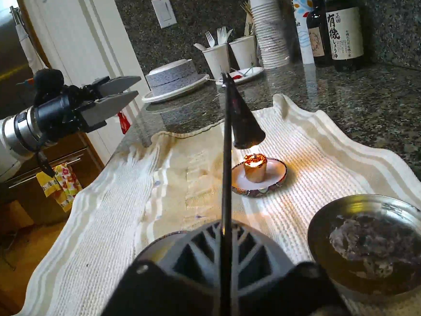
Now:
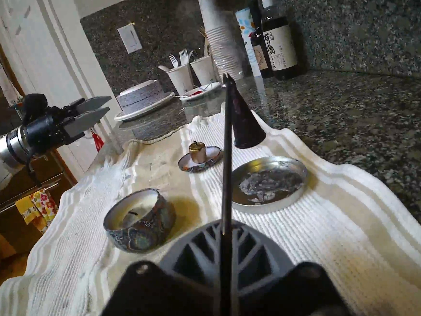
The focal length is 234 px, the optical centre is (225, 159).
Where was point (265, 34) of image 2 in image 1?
[329, 15]
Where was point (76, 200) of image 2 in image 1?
[92, 207]
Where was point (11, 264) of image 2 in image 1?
[28, 234]
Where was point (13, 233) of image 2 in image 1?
[33, 202]
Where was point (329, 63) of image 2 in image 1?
[404, 59]
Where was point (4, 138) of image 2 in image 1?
[12, 120]
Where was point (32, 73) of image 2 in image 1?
[58, 44]
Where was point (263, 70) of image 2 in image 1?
[318, 58]
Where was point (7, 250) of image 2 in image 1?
[25, 220]
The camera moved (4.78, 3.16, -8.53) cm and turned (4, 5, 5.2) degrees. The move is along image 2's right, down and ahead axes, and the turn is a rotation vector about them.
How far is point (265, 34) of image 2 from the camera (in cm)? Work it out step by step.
Same point in image 1: (329, 15)
Lens distortion: too large to triangulate
Depth ≈ 56.8 cm
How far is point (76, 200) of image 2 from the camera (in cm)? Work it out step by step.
Same point in image 1: (92, 207)
Lens distortion: too large to triangulate
Depth ≈ 35.7 cm
